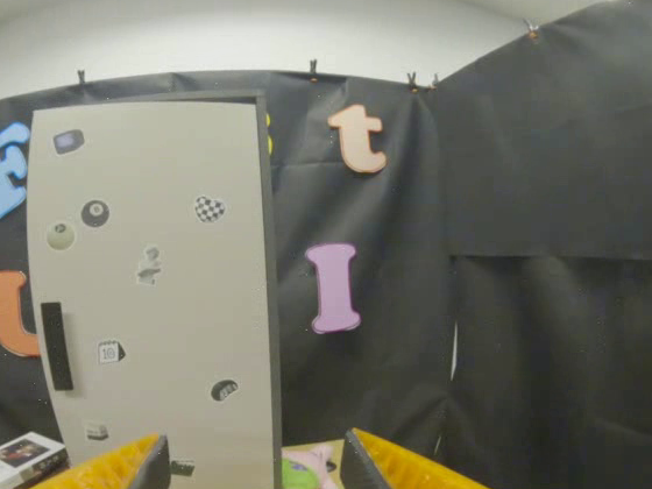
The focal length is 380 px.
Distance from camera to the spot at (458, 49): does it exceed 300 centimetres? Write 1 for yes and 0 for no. 0
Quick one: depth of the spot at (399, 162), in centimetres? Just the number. 143.9
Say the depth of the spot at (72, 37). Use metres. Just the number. 1.204
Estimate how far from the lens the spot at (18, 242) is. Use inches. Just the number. 41.8
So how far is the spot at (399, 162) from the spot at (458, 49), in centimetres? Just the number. 92.8
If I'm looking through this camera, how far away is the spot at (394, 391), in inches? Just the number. 54.3
